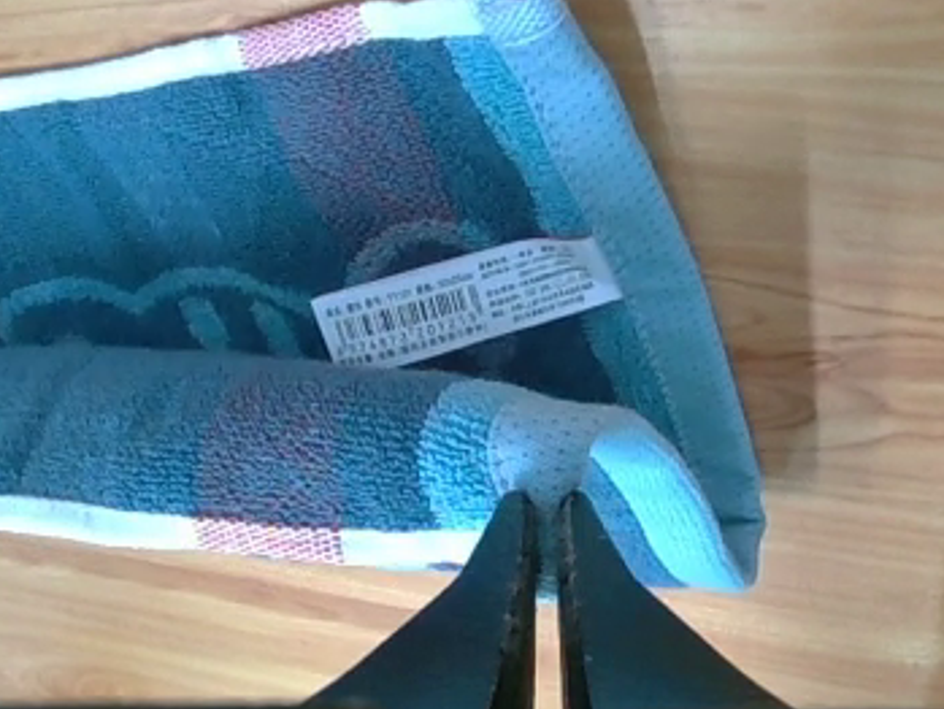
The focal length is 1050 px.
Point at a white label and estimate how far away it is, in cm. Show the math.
Pixel: (466, 293)
Endpoints: (326, 341), (608, 262)
Size in pixels = √((608 − 326)² + (341 − 262)²) = 293 px
Real size ≈ 5.8 cm
Distance = focal length × real size / size in pixels = 1050 × 5.8 / 293 = 20.8 cm
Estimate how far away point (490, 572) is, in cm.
10.8
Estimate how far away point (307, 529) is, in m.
0.170
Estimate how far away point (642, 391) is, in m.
0.204
